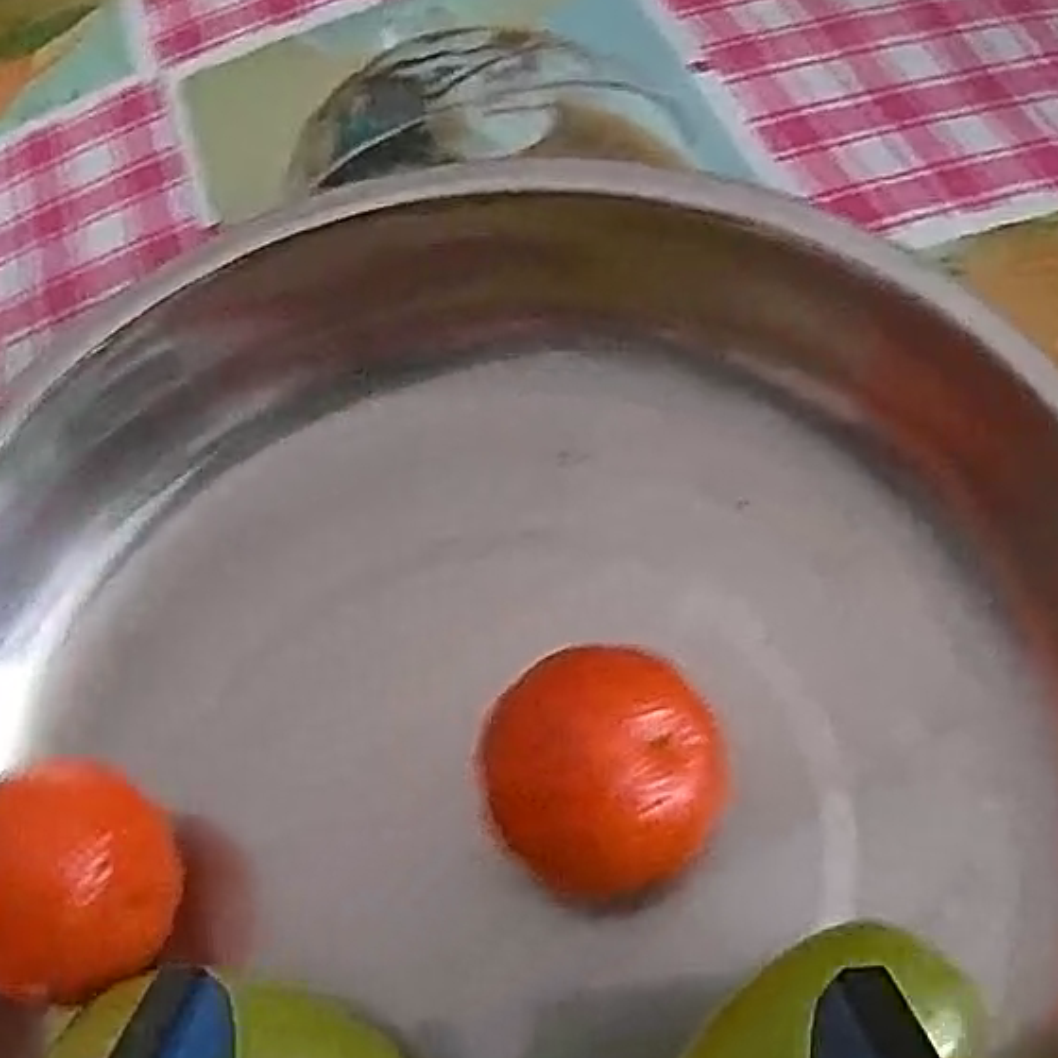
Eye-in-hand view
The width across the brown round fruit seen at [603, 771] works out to 3.6 cm.
